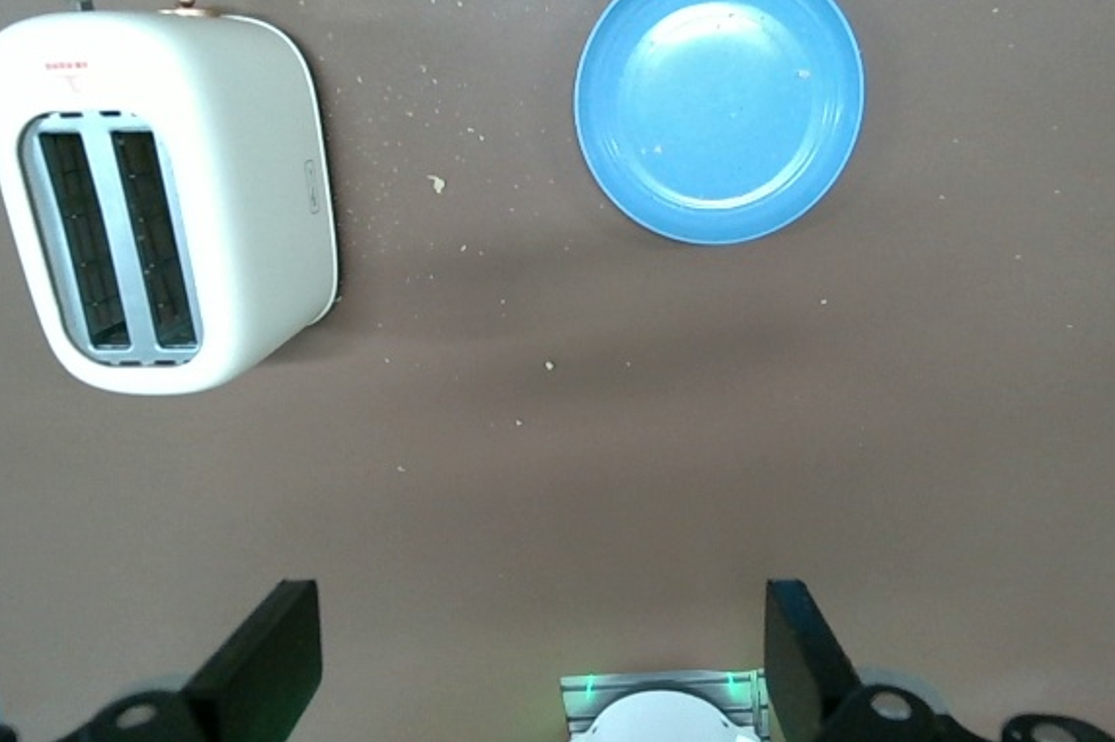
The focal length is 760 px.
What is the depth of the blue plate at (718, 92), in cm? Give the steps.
Physical size ≈ 19.7 cm
Opposite edges: (576, 96), (862, 96)
Apparent size = 862 - 576 = 286 px
Depth = focal length · physical size / apparent size = 760 · 19.7 / 286 = 52.3 cm
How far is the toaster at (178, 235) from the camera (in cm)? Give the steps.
Physical size ≈ 21.3 cm
Opposite edges: (127, 12), (214, 386)
Apparent size = √((214 - 127)² + (386 - 12)²) = 384 px
Depth = focal length · physical size / apparent size = 760 · 21.3 / 384 = 42.2 cm
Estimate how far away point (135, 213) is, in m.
0.436
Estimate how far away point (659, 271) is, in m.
0.585
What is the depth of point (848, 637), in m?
0.683
